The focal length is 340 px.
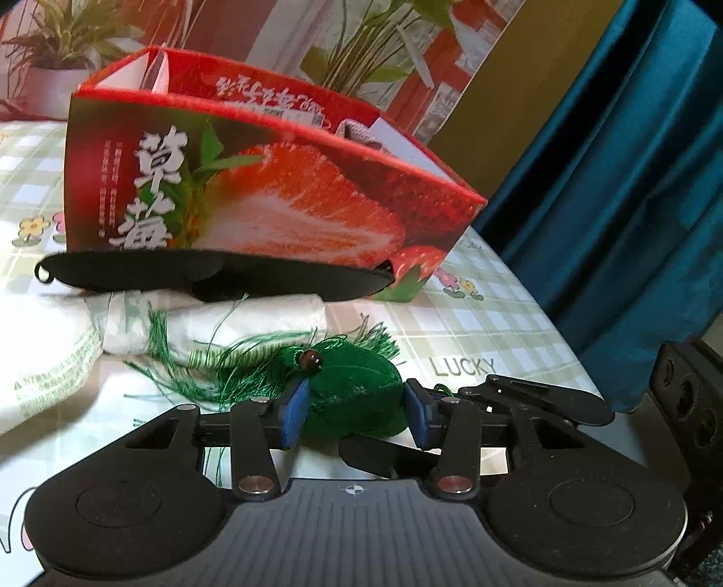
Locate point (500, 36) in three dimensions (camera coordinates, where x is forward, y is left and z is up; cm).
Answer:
(44.7, -28.1, 51.7)

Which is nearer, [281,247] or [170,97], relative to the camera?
[170,97]

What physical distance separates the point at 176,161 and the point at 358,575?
0.19 m

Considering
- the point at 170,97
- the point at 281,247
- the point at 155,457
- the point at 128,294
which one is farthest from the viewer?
the point at 281,247

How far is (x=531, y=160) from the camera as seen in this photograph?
67.5cm

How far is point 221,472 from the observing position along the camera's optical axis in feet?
0.48

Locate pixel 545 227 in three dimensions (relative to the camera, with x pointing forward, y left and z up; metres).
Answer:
(0.563, -0.367, 0.149)

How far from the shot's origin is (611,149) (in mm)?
411

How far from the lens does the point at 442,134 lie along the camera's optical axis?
2.054 ft

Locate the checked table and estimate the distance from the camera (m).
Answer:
[488, 325], 0.380 m

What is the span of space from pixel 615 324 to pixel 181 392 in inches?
23.68

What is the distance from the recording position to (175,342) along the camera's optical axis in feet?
0.52

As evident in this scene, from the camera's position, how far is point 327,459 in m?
0.18

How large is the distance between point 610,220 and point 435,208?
0.42 meters

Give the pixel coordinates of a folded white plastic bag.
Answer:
(136, 325)

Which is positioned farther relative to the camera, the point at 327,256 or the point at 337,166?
the point at 327,256

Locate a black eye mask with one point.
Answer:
[217,276]

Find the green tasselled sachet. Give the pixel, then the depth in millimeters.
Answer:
(357, 393), 146 millimeters

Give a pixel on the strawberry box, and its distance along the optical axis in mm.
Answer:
[271, 199], 192 mm

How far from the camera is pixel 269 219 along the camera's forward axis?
0.664 feet

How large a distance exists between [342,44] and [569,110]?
1.778 ft

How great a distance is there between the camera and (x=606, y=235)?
0.45 metres
